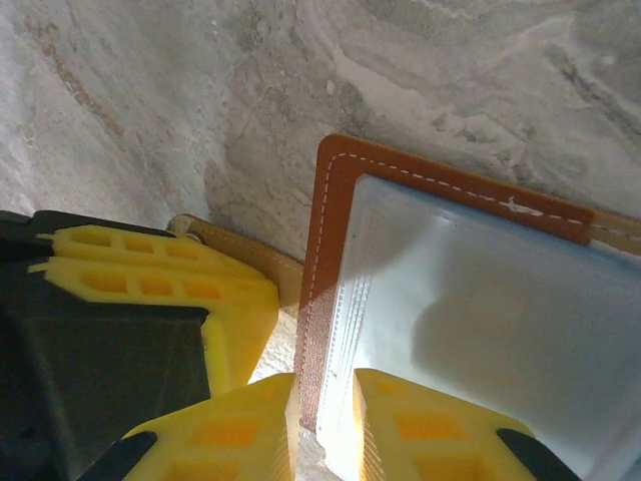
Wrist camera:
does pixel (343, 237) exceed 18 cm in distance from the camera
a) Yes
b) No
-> b
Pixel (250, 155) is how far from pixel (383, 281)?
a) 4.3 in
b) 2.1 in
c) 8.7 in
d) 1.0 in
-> b
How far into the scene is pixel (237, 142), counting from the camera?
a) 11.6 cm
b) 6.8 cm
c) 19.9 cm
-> a
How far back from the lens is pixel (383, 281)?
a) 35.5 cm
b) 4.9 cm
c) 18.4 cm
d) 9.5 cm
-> d
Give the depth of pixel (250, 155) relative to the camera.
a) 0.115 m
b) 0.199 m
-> a
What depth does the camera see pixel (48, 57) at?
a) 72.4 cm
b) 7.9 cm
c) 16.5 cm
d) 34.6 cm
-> c
